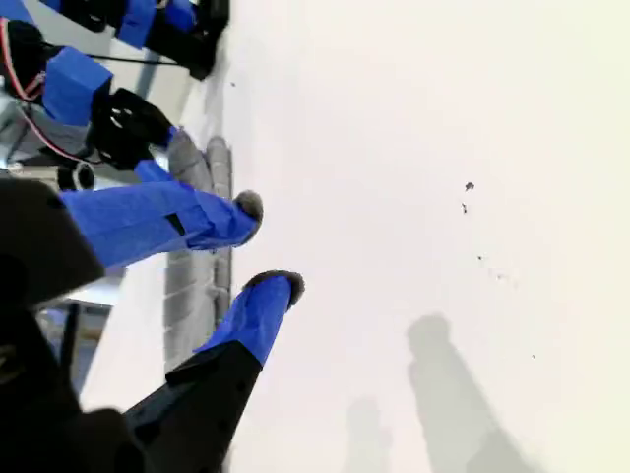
camera-to-point at (476, 414) distance (cm): 14.0
distance from camera to the point at (286, 445) (cm): 21.9
the point at (360, 85) distance from viewpoint (cm): 26.5
camera-to-point at (539, 202) distance (cm): 14.3
the point at (321, 66) distance to camera (cm): 32.4
